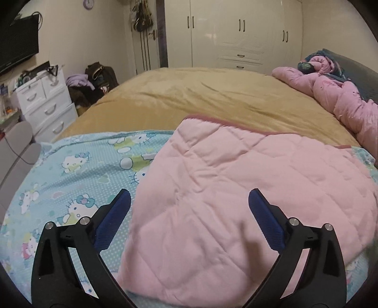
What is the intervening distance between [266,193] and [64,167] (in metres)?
0.454

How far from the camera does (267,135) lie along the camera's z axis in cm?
23.7

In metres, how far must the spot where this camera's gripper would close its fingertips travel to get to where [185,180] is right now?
0.043

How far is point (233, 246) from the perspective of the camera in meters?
0.107

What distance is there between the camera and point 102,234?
6.0cm

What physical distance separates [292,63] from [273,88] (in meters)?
1.866

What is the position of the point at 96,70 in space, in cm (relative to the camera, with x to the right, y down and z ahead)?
(-118.3, -102.8, 138.2)

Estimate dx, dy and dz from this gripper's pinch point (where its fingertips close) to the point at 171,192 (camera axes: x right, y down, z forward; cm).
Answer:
(-1.8, 0.9, 2.1)

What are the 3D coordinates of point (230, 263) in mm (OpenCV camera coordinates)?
(37, 99, 97)

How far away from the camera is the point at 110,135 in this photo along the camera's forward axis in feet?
1.260

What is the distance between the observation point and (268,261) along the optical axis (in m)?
0.089

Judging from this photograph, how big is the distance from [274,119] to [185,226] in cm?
51.1

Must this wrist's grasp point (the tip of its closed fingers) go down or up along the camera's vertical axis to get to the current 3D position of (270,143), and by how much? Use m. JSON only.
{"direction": "up", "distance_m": 0.046}

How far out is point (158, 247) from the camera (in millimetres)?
114

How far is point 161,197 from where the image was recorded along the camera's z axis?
145 millimetres

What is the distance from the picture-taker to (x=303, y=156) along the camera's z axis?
182mm

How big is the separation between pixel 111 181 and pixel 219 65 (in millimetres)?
2370

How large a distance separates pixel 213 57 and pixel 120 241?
2.454m

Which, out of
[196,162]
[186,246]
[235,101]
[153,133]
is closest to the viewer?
[186,246]

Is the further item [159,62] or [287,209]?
[159,62]

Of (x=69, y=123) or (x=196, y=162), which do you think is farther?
(x=69, y=123)

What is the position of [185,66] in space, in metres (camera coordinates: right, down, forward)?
(-0.056, -1.371, 2.095)

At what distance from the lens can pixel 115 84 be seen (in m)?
1.635

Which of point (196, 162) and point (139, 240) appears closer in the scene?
point (139, 240)

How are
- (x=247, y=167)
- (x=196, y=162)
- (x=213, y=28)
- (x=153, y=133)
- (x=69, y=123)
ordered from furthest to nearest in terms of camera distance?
(x=213, y=28) → (x=69, y=123) → (x=153, y=133) → (x=196, y=162) → (x=247, y=167)

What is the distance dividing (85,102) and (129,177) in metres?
1.297

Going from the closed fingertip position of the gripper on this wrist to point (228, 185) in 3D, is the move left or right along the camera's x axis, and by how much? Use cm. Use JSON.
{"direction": "right", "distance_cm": 4.8}
